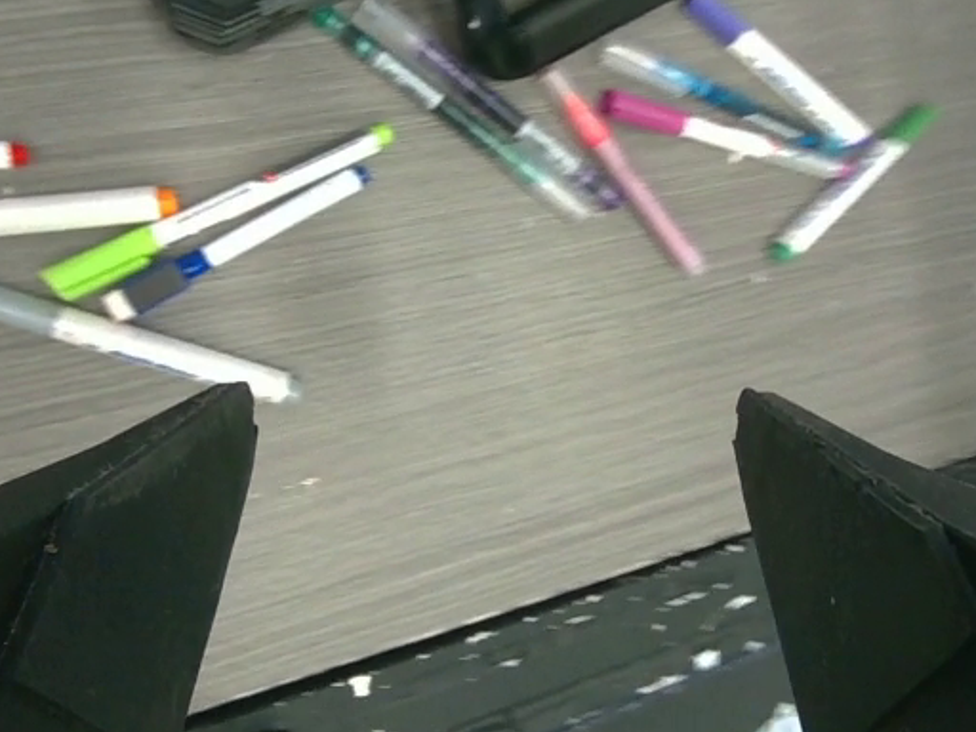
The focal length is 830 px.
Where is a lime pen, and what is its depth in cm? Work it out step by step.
Pixel: (82, 275)
Opposite edges: (50, 289), (390, 140)
Apparent size = √((390 − 50)² + (289 − 140)²) = 371 px
Real size ≈ 13.9 cm
Depth = focal length × real size ÷ apparent size = 830 × 13.9 ÷ 371 = 31.1 cm
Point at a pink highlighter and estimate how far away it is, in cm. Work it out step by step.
Pixel: (588, 124)
Opposite edges: (549, 71), (695, 273)
Apparent size = √((695 − 549)² + (273 − 71)²) = 249 px
Real size ≈ 11.6 cm
Depth = focal length × real size ÷ apparent size = 830 × 11.6 ÷ 249 = 38.7 cm
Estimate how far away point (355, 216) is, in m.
0.341
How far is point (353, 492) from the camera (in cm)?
35.0
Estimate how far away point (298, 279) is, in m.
0.334
